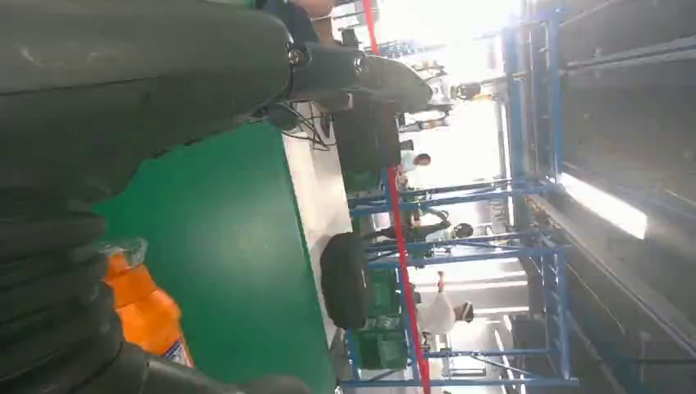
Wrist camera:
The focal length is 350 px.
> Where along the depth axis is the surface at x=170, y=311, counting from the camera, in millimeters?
337 mm
